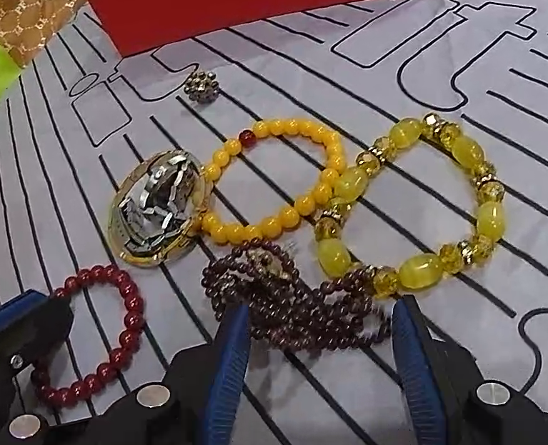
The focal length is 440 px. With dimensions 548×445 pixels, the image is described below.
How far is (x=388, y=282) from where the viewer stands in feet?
0.432

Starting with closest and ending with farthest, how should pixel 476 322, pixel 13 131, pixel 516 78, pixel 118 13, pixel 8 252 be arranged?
1. pixel 476 322
2. pixel 516 78
3. pixel 8 252
4. pixel 118 13
5. pixel 13 131

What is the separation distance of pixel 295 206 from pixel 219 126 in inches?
2.87

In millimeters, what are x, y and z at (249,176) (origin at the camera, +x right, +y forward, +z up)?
(-10, 185, 19)

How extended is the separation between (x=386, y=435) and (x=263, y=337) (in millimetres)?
50

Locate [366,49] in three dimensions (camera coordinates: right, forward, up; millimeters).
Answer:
(45, 206, 86)

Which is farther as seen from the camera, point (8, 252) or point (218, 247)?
point (8, 252)

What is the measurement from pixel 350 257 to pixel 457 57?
0.113m

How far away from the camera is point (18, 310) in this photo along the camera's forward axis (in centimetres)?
16.0

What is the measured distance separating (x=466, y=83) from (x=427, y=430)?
149 millimetres

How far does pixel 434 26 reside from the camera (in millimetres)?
200

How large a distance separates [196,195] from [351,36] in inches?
4.66

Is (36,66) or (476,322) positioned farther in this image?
(36,66)

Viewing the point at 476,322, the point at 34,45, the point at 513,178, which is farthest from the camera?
the point at 34,45

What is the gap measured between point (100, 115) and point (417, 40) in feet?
0.632

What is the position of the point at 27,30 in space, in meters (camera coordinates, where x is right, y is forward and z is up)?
(-0.324, 0.466, 0.239)

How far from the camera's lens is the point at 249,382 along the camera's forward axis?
0.135 meters

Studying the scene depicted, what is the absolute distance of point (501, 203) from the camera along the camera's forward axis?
0.132 metres

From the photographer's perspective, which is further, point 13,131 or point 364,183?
point 13,131

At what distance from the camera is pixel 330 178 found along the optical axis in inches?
6.34

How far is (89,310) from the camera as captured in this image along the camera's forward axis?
0.174m

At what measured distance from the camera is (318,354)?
13.2 centimetres

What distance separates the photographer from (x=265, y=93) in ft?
0.699
